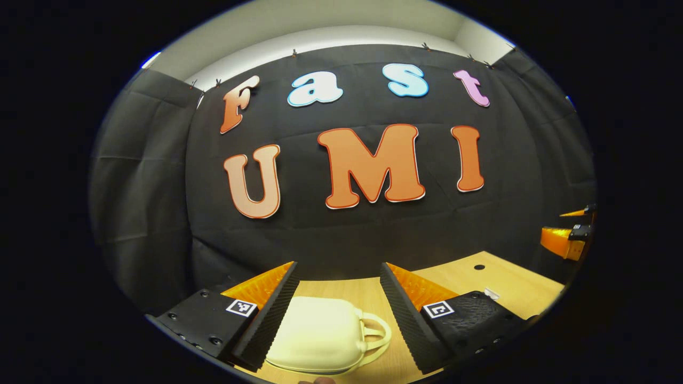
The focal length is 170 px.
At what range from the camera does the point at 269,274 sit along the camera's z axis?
11.5 centimetres

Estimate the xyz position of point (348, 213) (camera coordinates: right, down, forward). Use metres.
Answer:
(0.028, 0.081, 0.646)

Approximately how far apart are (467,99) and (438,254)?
33.75 inches

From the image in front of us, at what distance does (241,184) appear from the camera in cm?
64.5

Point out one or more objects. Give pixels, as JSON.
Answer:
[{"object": "small cream suitcase", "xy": [319, 333]}, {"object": "wooden table", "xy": [479, 282]}]

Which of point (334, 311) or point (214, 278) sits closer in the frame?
point (334, 311)

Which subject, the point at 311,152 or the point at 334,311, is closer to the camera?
the point at 334,311

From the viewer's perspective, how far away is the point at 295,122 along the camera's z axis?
611 mm

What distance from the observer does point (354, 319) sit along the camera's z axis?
315 mm

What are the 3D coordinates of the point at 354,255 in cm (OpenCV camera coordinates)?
(5.8, 28.8, 66.9)

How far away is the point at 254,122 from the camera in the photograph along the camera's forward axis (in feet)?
2.05

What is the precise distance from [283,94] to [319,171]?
1.472 feet

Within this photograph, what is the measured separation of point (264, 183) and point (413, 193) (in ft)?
1.92

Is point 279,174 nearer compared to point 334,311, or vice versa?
point 334,311

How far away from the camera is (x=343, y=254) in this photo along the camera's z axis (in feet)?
2.19

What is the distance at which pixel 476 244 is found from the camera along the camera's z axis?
0.63 metres

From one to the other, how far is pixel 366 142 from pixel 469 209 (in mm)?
571

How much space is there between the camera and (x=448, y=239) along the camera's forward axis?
0.64m
